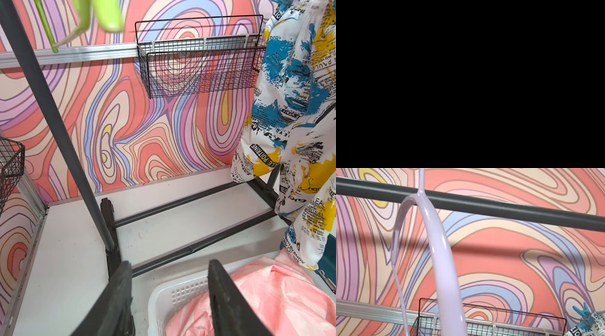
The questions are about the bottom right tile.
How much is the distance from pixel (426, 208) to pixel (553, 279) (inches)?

Around 20.4 in, point to point.

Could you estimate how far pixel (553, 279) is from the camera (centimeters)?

Roughly 56.9 cm.

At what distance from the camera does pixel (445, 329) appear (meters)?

It's roughly 0.078 m from the lens.

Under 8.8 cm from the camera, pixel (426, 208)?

No.

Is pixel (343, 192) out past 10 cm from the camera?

Yes.

